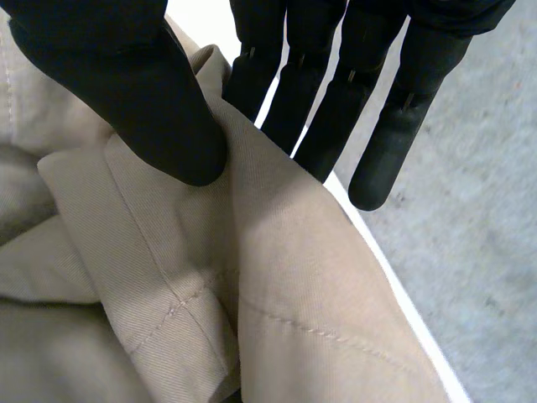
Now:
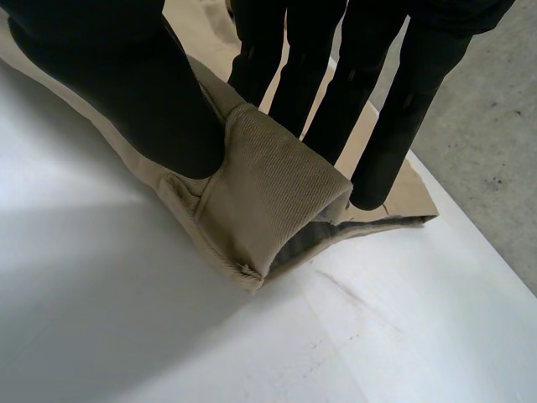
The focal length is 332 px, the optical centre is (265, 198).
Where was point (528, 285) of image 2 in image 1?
[415, 304]
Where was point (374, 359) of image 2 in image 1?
out of view
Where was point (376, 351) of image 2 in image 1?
out of view
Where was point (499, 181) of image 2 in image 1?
[402, 199]
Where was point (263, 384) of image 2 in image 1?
out of view
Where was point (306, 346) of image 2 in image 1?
out of view
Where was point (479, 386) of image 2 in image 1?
out of view
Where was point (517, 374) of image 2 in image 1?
out of view
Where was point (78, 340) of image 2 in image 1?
out of view
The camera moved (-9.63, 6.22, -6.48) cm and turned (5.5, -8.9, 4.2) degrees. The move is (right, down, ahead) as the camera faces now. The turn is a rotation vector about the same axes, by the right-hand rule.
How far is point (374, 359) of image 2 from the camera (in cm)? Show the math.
Same point in image 1: out of view, so can't triangulate
Depth ≈ 19.0 cm
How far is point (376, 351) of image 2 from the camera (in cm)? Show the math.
Same point in image 1: out of view, so can't triangulate
Depth ≈ 19.5 cm
